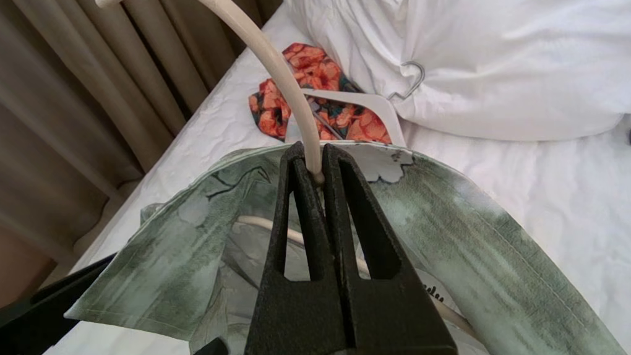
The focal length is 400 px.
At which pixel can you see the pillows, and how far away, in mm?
(479, 41), 751 mm

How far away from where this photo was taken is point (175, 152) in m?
1.018

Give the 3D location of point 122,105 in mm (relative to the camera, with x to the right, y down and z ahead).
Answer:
(-765, -286, 1522)

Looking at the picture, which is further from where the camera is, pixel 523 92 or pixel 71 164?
pixel 71 164

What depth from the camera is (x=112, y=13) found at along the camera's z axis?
1.392 m

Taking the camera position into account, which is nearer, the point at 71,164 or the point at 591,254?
the point at 591,254

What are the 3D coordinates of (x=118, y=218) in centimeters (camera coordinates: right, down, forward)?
(-47.8, 10.0, 93.4)

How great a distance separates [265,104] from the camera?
991 mm

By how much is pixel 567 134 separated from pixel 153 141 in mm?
1481

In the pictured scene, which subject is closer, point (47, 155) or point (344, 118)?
point (344, 118)

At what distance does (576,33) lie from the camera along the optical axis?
2.287 feet

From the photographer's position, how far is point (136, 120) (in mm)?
1585

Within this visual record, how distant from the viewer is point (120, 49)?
4.882 feet

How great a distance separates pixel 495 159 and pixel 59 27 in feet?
4.523

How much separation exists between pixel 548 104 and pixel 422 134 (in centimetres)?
24.9

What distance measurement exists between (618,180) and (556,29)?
30.8 cm

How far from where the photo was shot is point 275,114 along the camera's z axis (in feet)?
3.216

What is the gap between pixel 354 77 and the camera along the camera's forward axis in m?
0.960

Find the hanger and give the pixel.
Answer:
(262, 41)

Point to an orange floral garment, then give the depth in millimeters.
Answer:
(317, 70), 1026 millimeters
